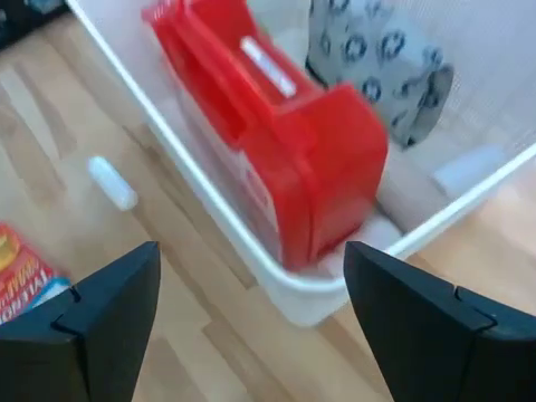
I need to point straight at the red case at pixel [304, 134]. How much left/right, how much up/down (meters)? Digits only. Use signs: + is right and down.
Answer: [0.04, -0.02]
